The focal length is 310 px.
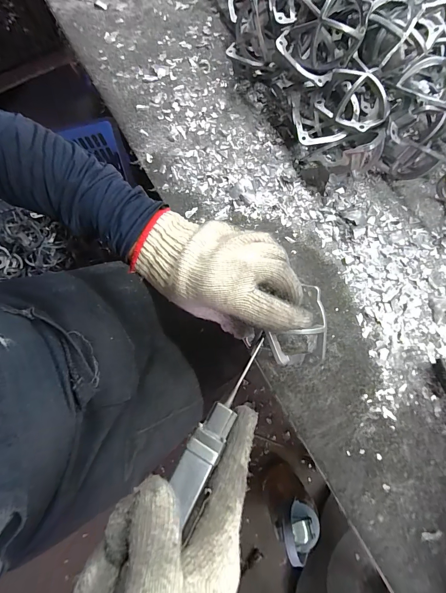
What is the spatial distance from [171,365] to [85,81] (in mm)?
1494

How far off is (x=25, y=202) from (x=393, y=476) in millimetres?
450

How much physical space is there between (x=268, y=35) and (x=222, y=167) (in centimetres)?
21.7

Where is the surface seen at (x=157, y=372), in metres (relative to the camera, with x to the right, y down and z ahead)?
(-0.091, 0.100, 0.451)

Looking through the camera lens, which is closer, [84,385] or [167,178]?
[84,385]

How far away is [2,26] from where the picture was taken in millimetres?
1118

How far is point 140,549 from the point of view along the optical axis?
0.202m

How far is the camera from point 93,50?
0.429 meters

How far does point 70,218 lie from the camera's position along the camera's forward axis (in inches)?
12.04

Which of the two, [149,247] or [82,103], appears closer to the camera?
[149,247]

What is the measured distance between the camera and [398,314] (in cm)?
34.8

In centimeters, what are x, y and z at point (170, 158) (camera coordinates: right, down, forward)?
(-7.1, -19.2, 39.7)

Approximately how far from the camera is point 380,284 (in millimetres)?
355

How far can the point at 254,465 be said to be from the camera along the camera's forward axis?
1.050 m

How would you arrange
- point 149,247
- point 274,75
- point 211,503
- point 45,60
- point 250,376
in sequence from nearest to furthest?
point 211,503 < point 149,247 < point 274,75 < point 250,376 < point 45,60

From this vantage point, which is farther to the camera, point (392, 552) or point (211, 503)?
point (392, 552)

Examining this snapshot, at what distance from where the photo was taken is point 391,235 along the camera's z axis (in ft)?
1.211

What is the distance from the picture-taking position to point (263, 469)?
1032 mm

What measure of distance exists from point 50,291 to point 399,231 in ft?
1.510

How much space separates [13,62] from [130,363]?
1.565 meters

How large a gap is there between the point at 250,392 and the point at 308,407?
0.769 m

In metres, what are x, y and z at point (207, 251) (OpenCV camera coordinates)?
(-0.015, -0.046, 0.287)

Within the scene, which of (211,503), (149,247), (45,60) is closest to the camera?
(211,503)
